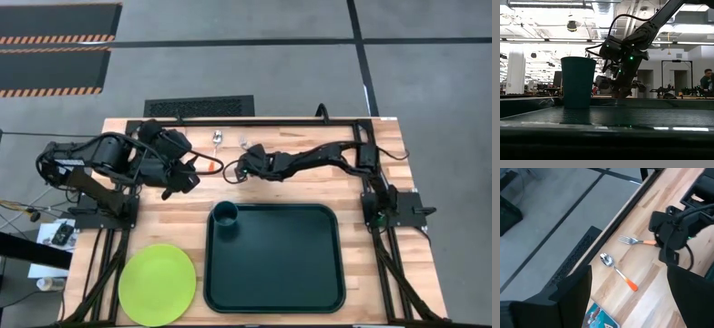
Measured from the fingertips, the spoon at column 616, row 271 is 42 cm away.
